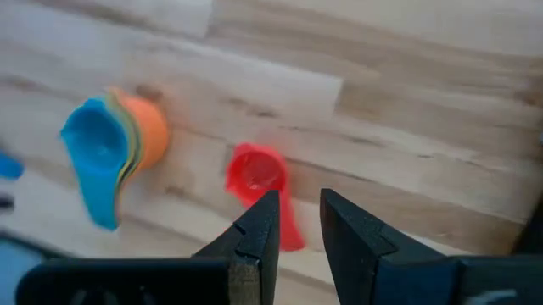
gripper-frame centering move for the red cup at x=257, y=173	left: 3.1 cm and down: 6.8 cm
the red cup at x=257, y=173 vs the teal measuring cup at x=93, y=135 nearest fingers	the red cup
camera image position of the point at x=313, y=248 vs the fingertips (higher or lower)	lower
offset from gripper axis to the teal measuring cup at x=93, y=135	left: 19.1 cm and down: 2.2 cm
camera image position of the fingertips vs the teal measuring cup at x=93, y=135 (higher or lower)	lower
